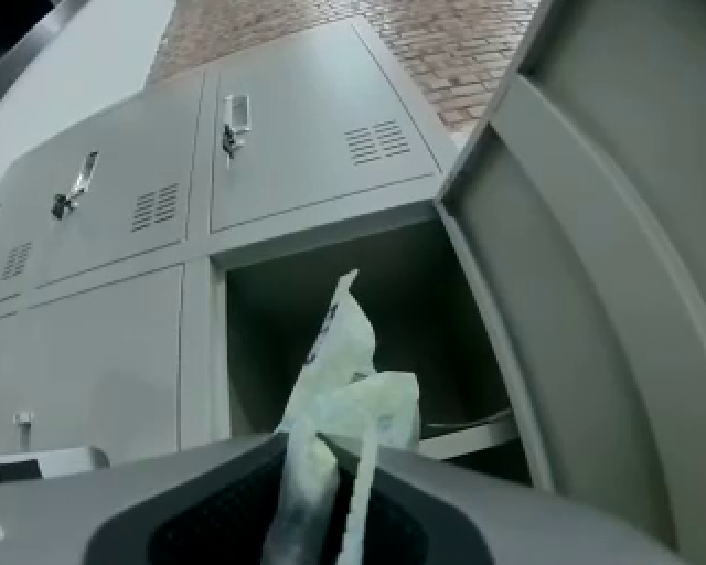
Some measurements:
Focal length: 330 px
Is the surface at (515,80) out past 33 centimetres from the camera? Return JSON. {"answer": false}
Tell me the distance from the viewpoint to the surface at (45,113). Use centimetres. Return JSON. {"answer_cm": 69.9}
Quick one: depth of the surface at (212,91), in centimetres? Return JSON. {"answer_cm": 47.9}
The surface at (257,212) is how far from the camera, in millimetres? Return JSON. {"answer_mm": 343}
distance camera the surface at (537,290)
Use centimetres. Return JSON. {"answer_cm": 22.5}
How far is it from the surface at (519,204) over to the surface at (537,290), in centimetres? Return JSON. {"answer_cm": 6.3}
